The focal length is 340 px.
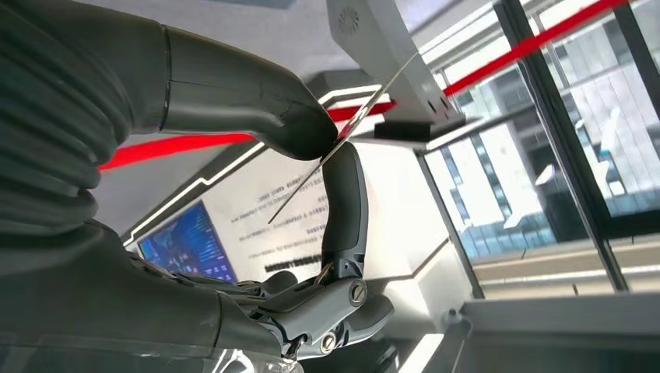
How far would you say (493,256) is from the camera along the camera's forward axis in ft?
11.34

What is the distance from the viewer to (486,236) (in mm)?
3465

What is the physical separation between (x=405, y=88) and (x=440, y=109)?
14.1 centimetres

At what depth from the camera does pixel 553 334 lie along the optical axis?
106.66 inches

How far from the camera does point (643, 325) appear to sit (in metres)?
2.34

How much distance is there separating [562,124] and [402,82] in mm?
2004

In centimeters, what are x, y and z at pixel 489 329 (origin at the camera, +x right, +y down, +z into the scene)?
(141.6, 122.4, 293.6)

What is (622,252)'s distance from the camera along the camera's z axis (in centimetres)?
252.3

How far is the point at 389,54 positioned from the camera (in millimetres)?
1112

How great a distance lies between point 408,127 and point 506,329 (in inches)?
102.23

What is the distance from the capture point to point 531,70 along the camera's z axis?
8.233 ft

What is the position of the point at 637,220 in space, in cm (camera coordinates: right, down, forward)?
(213.6, 20.7, 230.4)

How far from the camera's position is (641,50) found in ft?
7.51

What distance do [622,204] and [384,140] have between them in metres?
2.45

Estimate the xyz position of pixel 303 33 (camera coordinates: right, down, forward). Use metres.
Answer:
(-0.169, -1.016, 2.159)

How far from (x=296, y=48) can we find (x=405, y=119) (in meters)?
1.49

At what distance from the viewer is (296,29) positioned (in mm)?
2080
